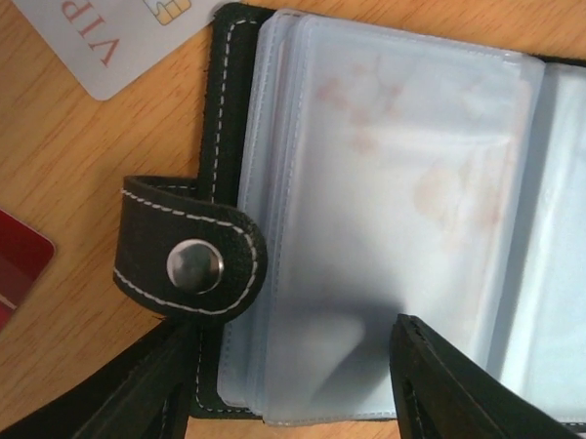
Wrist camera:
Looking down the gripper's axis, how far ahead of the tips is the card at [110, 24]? 2.4 centimeters.
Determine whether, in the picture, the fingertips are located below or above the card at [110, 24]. Below.
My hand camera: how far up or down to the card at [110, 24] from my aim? Up: 7.1 centimeters.
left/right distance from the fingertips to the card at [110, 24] Left: 4.2 centimeters.
